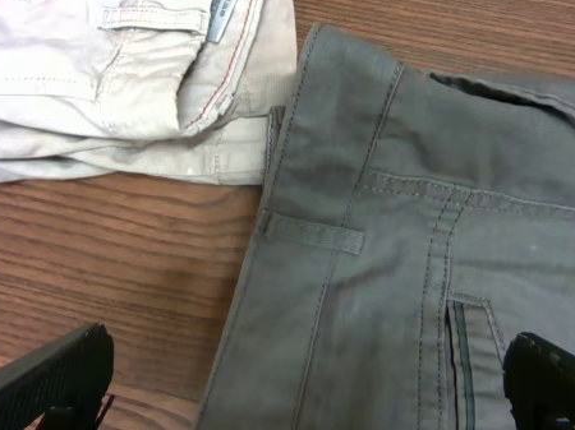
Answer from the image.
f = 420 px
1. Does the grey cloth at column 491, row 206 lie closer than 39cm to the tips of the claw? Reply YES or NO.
YES.
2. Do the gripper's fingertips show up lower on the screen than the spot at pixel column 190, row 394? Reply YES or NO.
NO.
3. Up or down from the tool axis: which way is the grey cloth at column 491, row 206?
Down.
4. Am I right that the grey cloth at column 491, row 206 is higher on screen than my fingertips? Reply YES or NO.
YES.
